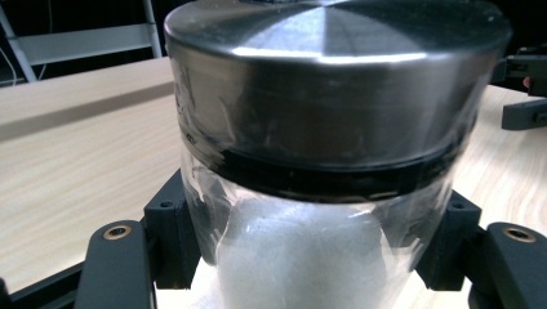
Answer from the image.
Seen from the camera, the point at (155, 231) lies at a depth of seven centimetres.
